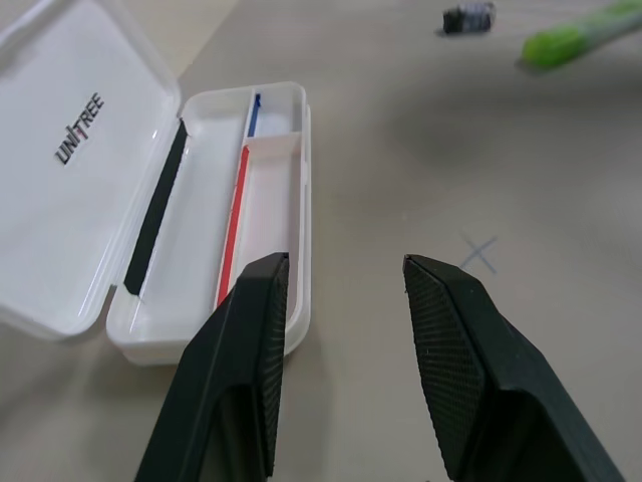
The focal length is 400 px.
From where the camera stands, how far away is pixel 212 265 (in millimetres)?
204

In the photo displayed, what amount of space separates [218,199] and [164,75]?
11.1 centimetres

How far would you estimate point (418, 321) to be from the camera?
9.1 centimetres

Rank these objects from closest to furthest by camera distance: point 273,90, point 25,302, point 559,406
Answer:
1. point 559,406
2. point 25,302
3. point 273,90

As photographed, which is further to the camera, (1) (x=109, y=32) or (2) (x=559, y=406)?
(1) (x=109, y=32)

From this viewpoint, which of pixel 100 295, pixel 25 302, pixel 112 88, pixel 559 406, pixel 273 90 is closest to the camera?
pixel 559 406

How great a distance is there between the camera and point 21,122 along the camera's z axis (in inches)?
6.75

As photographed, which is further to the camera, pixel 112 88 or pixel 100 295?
pixel 112 88

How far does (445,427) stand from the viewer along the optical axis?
7.4 cm

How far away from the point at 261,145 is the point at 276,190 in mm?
39

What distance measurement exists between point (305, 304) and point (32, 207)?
12.4 cm

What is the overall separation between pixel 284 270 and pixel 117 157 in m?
0.171

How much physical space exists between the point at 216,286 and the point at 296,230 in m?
0.050

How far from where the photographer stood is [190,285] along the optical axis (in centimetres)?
19.7

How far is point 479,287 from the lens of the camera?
7.6 centimetres

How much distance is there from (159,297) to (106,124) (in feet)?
0.342

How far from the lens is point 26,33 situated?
18.1 cm

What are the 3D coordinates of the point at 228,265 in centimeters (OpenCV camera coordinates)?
(-4.7, 1.2, 20.1)

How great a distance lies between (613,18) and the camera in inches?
12.09

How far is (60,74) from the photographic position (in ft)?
0.646

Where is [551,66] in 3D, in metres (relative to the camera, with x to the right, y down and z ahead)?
(0.175, -0.133, 0.296)

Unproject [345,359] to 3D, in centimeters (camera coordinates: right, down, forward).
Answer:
(1.1, 4.9, 16.6)

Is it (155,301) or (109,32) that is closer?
(155,301)
